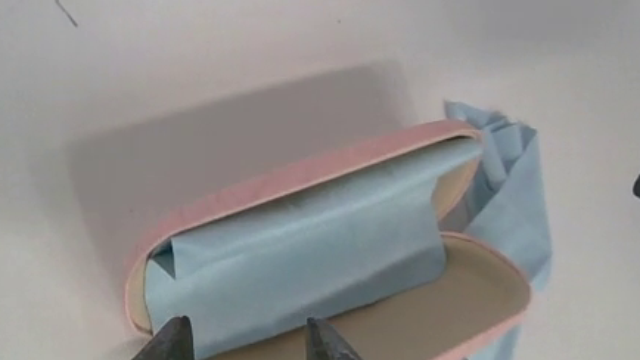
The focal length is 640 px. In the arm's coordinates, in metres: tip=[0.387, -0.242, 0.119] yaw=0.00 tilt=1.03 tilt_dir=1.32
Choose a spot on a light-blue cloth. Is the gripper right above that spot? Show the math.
Light-blue cloth: at (328, 250)
Where the gripper would land: (147, 330)
Gap right in the image ≈ 0.073 m
Gap up in the image ≈ 0.033 m
Image right, in the arm's axes = (cos(yaw), sin(yaw)) = (cos(0.00), sin(0.00)) = (1.000, 0.000)
Image up, in the arm's axes = (-sin(yaw), cos(yaw)) = (0.000, 1.000)
Move = gap right × image right + gap up × image up = 0.073 × (1.000, 0.000) + 0.033 × (0.000, 1.000) = (0.073, 0.033) m
New position = tip + move = (0.387, -0.242) + (0.073, 0.033) = (0.460, -0.209) m
Length of the move = √(0.073² + 0.033²) = 0.080 m
Lined up (within 0.02 m)? 0.080 ≥ 0.02, so no
